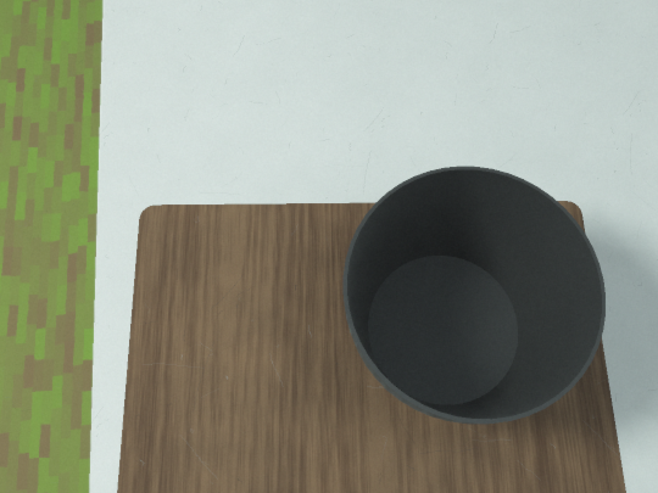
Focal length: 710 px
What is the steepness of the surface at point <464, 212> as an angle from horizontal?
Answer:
79°.
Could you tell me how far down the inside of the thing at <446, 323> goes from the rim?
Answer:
111 millimetres.
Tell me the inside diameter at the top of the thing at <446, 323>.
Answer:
150 millimetres.
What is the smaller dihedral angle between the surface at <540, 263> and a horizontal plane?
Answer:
79°.
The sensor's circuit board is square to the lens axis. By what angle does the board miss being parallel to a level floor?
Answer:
19°.
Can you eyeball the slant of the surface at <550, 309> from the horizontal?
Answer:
78°.
